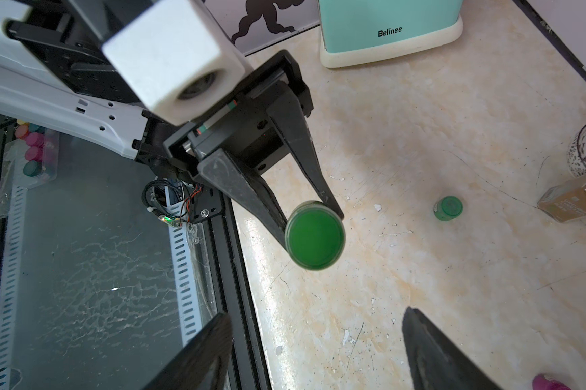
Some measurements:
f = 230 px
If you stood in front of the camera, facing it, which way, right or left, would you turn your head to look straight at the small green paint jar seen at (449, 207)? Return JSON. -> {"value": "left"}
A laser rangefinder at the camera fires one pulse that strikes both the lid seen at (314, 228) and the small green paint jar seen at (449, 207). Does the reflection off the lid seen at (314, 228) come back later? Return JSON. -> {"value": "no"}
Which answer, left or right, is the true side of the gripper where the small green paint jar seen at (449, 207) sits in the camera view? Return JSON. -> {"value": "right"}
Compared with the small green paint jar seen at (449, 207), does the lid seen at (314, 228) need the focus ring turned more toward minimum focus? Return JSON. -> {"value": "yes"}
